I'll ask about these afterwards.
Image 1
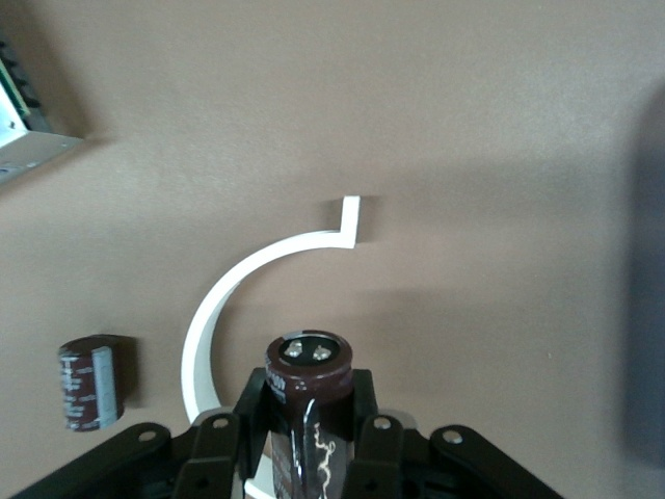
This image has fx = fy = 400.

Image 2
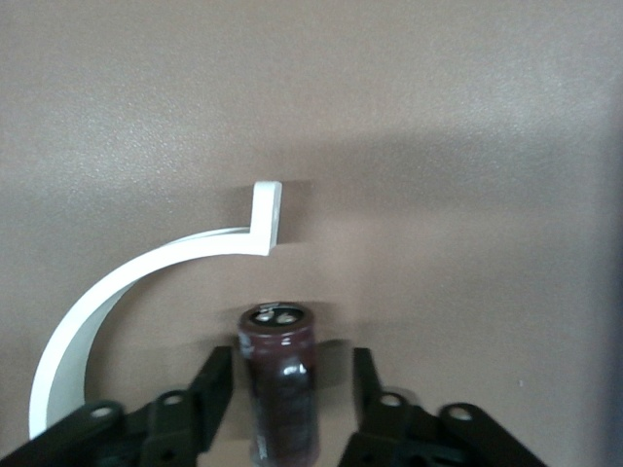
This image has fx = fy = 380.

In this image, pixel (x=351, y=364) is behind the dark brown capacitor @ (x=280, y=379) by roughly 3 cm.
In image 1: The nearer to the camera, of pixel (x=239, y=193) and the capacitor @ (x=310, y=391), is the capacitor @ (x=310, y=391).
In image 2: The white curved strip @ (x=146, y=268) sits 13 cm from the camera.
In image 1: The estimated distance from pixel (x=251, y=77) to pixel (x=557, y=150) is 16 cm.
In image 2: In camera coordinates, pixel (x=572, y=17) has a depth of 14 cm.
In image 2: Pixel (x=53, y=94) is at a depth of 14 cm.
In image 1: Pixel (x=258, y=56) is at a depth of 21 cm.
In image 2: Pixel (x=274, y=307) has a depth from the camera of 15 cm.
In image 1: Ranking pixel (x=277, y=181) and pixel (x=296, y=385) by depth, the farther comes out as pixel (x=277, y=181).
